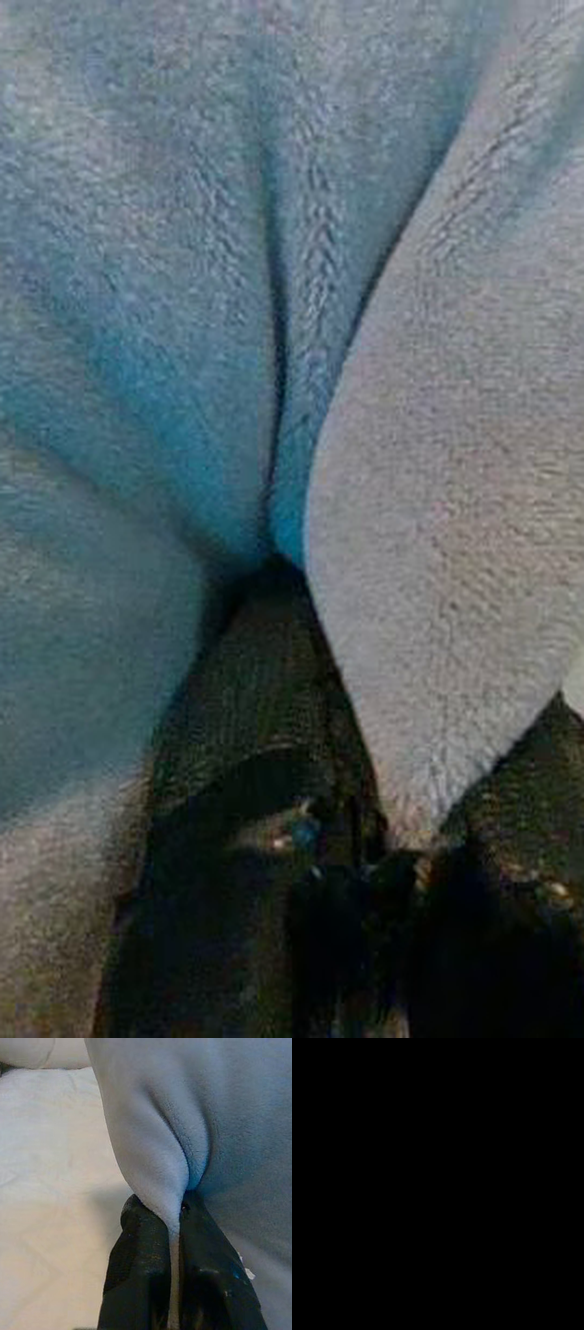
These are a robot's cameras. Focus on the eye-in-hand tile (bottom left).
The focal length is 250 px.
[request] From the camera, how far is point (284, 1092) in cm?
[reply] The scene depth at point (284, 1092) is 7.4 cm.
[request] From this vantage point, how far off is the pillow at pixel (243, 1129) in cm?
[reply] The scene depth at the pillow at pixel (243, 1129) is 7.8 cm.
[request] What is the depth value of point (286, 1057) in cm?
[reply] Point (286, 1057) appears at a camera distance of 7.3 cm.
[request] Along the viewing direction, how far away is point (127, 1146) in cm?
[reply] Measured from the camera, point (127, 1146) is 8.7 cm away.
